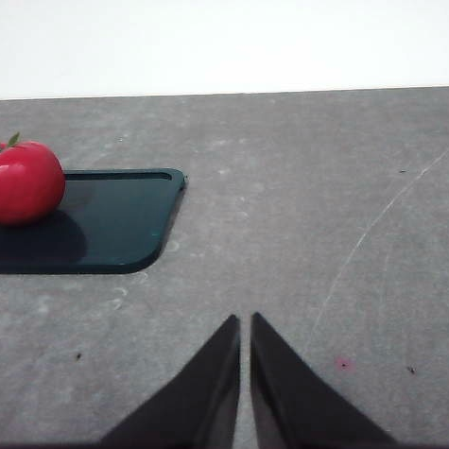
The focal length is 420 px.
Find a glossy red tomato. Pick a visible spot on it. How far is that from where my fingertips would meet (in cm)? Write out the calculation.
Where the fingertips would meet: pixel (246, 327), depth ≈ 12.3 cm
Glossy red tomato: pixel (13, 184), depth ≈ 34.1 cm
Ahead = object depth − fingertip depth = 34.1 − 12.3 = 21.8 cm
Right of the fingertips ≈ -18.4 cm
Down from the fingertips ≈ -6.2 cm
Total distance = √(ahead² + right² + down²) = √(21.8² + (-18.4)² + (-6.2)²) = 29.2 cm
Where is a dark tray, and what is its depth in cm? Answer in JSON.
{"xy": [110, 222], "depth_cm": 37.6}
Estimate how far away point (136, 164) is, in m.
0.483
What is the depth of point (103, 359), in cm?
25.7
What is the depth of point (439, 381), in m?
0.235
